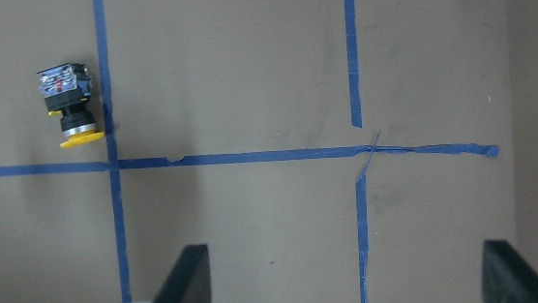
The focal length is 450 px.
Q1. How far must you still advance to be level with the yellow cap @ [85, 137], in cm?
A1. Estimated 25.0 centimeters.

